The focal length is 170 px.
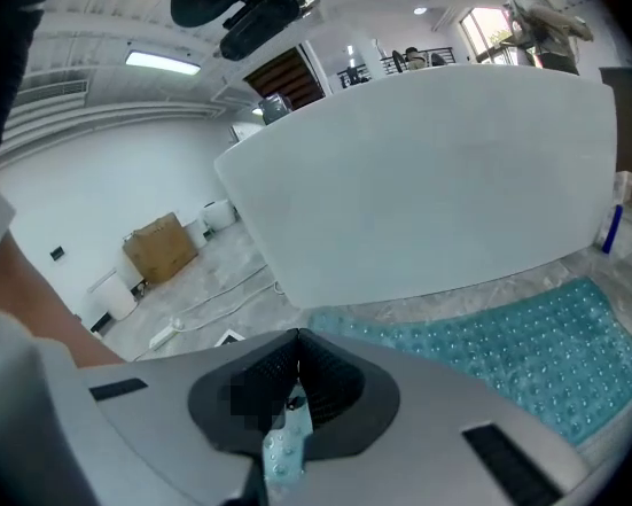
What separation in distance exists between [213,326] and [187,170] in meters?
3.316

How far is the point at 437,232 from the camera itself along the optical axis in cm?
37.9

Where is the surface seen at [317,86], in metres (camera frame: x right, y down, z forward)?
(0.093, -3.714, 2.954)

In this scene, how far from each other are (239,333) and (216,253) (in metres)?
1.400

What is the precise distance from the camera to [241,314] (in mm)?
716

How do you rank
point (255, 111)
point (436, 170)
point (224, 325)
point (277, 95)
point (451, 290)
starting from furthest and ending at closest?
1. point (255, 111)
2. point (277, 95)
3. point (224, 325)
4. point (451, 290)
5. point (436, 170)

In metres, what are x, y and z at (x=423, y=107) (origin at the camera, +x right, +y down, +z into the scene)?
(0.211, -0.273, 0.241)

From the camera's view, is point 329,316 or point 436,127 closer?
point 436,127

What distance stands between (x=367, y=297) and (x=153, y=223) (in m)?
2.255

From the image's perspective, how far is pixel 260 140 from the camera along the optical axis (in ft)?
1.104

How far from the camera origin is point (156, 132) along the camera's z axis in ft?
6.305

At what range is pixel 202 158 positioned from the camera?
2.894m

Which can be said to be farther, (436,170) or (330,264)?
(330,264)

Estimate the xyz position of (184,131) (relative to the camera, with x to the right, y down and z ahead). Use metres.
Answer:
(-2.600, -2.424, 2.441)

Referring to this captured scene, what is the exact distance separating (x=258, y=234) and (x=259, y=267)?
0.599m

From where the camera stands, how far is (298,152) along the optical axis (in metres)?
0.340

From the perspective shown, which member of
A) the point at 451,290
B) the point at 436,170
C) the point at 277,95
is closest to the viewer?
the point at 436,170

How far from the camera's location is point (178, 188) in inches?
95.52

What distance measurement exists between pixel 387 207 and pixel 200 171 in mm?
3827

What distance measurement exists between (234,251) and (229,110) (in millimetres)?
4685

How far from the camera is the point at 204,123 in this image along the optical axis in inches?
113.29

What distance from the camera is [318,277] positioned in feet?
1.753
